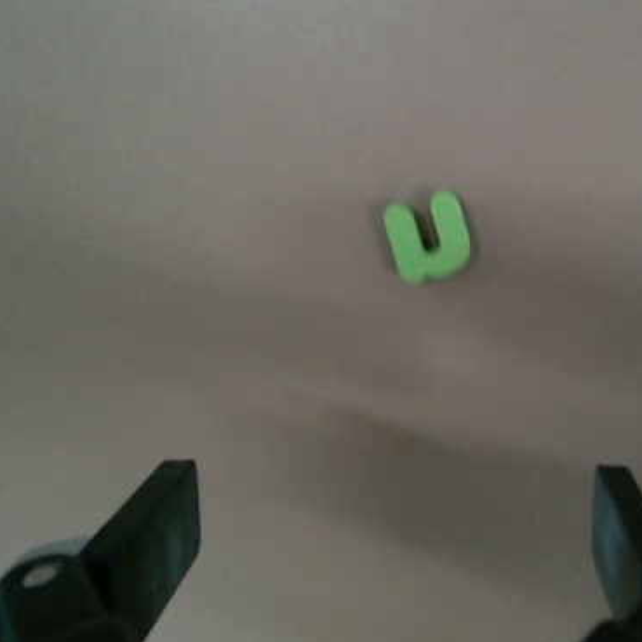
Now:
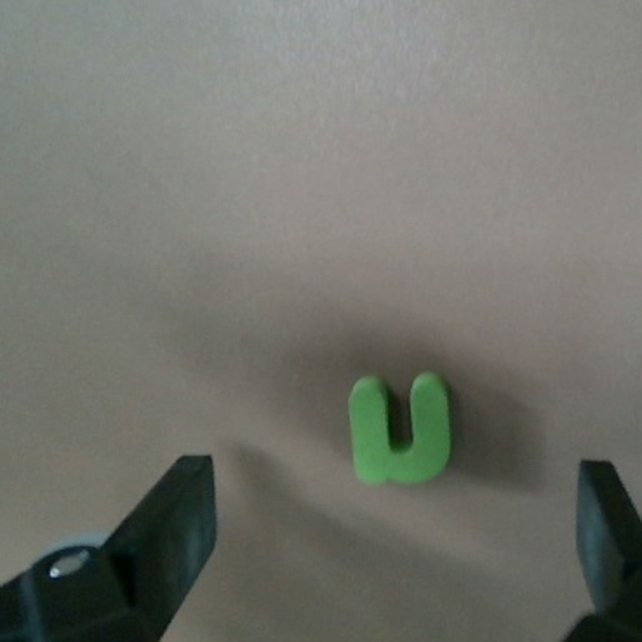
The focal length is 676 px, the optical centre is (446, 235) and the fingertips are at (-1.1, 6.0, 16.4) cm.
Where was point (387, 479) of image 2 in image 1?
[425, 276]
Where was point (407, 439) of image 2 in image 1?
[436, 242]
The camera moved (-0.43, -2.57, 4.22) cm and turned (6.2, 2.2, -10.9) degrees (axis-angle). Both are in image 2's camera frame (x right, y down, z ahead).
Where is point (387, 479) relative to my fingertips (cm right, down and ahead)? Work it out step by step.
Match in image 1: (425, 276)
Lens distortion: small
Corrected for the turn = (425, 276) rotated by (-6.2, -2.2, 10.9) degrees = (384, 343)
Parallax in y = 343 − 479 = -136 px
Pixels from centre = 343 − 235 = 108 px
Depth = (focal length × move down − pixels from centre × move ahead) ÷ parallax = (676 × (-2.57) − 108 × 4.22) ÷ (-136) = (-1737.32 − 455.76) ÷ (-136) = -2193.08 ÷ (-136) = 16.1 cm
Right of the camera = (x − centre x) × depth ÷ focal length = (387 − 446) × 16.1 ÷ 676 = -1.4 cm
Down from the camera = (y − centre y) × depth ÷ focal length = (479 − 235) × 16.1 ÷ 676 = 5.8 cm
From the fingertips = (right, down, depth) − fingertips = (-1.4, 5.8, 16.1) − (-1.1, 6.0, 16.4) = (-0.3, -0.2, -0.3) cm
Would the fingertips close on that exact spot? yes
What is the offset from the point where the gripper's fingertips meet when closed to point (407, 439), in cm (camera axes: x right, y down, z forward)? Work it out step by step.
Match in image 1: (436, 242)
Lens distortion: small
Corrected for the turn = (436, 242) rotated by (-6.2, -2.2, 10.9) degrees = (402, 311)
Parallax in y = 311 − 439 = -128 px
Pixels from centre = 311 − 235 = 76 px
Depth = (focal length × move down − pixels from centre × move ahead) ÷ parallax = (676 × (-2.57) − 76 × 4.22) ÷ (-128) = (-1737.32 − 320.72) ÷ (-128) = -2058.04 ÷ (-128) = 16.1 cm
Right of the camera = (x − centre x) × depth ÷ focal length = (407 − 446) × 16.1 ÷ 676 = -0.9 cm
Down from the camera = (y − centre y) × depth ÷ focal length = (439 − 235) × 16.1 ÷ 676 = 4.9 cm
From the fingertips = (right, down, depth) − fingertips = (-0.9, 4.9, 16.1) − (-1.1, 6.0, 16.4) = (0.2, -1.1, -0.3) cm
Would the fingertips close on that exact spot? maybe
